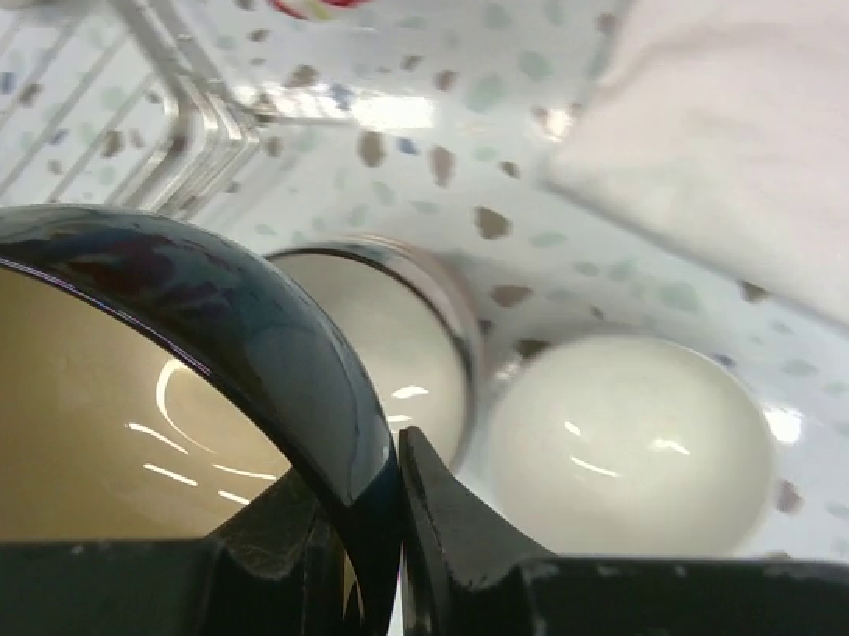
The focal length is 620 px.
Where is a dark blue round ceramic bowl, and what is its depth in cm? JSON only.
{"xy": [201, 298], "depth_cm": 8.5}
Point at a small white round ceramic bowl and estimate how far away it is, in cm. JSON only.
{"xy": [631, 446], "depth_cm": 32.2}
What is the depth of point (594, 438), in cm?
32.7
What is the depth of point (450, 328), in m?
0.219
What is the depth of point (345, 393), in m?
0.105
